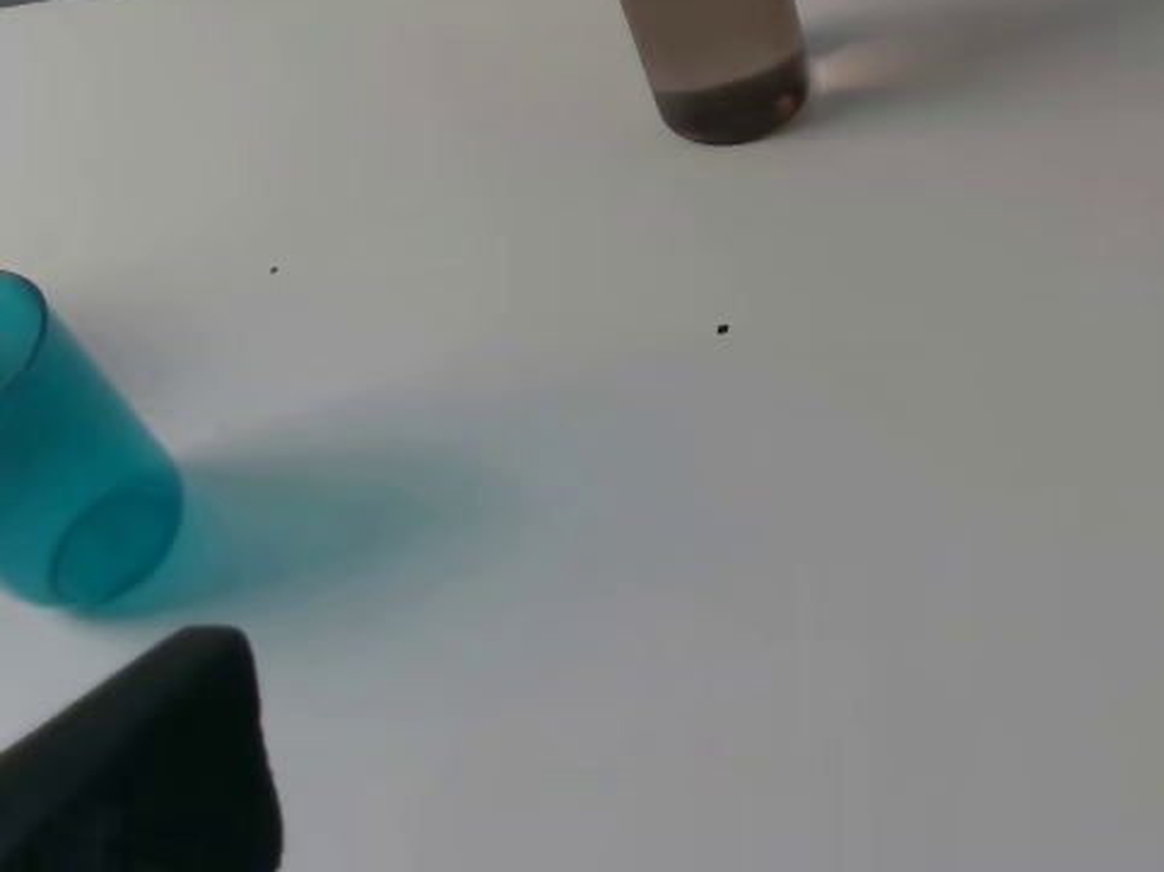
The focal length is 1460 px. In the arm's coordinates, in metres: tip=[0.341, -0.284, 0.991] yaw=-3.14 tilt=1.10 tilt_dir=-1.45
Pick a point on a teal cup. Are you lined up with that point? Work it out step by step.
Teal cup: at (87, 480)
Where the gripper would land if lowered straight down: below the picture
Gap right in the picture ~ -0.252 m
Gap up in the picture ~ 0.188 m
Picture right, in the arm's axes = (cos(yaw), sin(yaw)) = (cos(-3.14), sin(-3.14)) = (-1.000, -0.002)
Picture up, in the arm's axes = (-sin(yaw), cos(yaw)) = (0.002, -1.000)
Move = gap right * picture right + gap up * picture up = -0.252 * (-1.000, -0.002) + 0.188 * (0.002, -1.000) = (0.252, -0.187) m
Goal = tip + move = (0.341, -0.284) + (0.252, -0.187) = (0.593, -0.471) m
Length of the move = sqrt(0.252**2 + (-0.187)**2) = 0.314 m
Lined up (within 0.02 m)? 0.314 >= 0.02, so no
